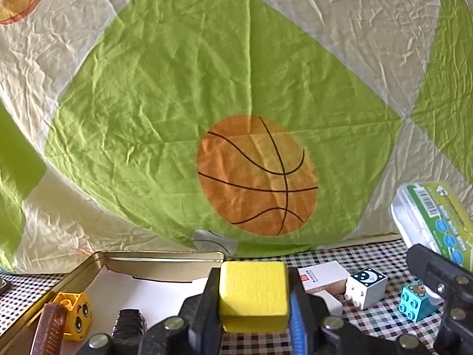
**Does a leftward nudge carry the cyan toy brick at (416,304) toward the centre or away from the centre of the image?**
toward the centre

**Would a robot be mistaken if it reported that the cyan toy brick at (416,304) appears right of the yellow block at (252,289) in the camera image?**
no

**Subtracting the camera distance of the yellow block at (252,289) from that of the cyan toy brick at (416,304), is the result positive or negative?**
positive

